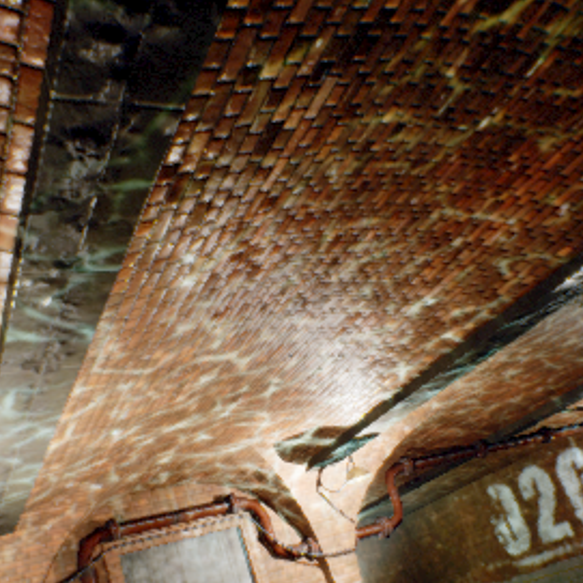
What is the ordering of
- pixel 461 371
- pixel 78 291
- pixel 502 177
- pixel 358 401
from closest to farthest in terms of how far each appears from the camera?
pixel 78 291 → pixel 502 177 → pixel 461 371 → pixel 358 401

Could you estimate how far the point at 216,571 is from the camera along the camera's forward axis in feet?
33.7

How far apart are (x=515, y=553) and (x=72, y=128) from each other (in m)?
20.2

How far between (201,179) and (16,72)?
1.25 m

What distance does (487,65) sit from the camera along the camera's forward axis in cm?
436

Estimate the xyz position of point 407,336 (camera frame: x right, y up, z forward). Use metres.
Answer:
(1.28, -0.55, 7.59)

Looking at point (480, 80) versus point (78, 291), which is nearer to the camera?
point (78, 291)

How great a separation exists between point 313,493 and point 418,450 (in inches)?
161

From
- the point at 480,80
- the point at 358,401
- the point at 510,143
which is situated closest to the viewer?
the point at 480,80

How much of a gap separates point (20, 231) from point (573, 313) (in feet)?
25.5

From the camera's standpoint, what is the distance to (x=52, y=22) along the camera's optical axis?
109 inches

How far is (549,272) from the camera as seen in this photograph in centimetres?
678

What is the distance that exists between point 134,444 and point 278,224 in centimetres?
437

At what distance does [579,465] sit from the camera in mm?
17778

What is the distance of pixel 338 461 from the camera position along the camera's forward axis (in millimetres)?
10873

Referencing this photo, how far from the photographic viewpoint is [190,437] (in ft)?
29.2

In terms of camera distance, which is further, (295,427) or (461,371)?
(295,427)

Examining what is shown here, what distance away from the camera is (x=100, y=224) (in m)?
3.66

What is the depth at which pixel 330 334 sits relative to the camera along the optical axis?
7246 mm

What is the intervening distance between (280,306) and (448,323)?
2124 millimetres

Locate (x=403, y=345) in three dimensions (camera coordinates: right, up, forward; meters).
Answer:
(1.26, -0.66, 7.75)

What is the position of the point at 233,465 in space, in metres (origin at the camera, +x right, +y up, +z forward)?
(-0.91, -2.78, 10.50)

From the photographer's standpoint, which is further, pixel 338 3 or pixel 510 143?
pixel 510 143
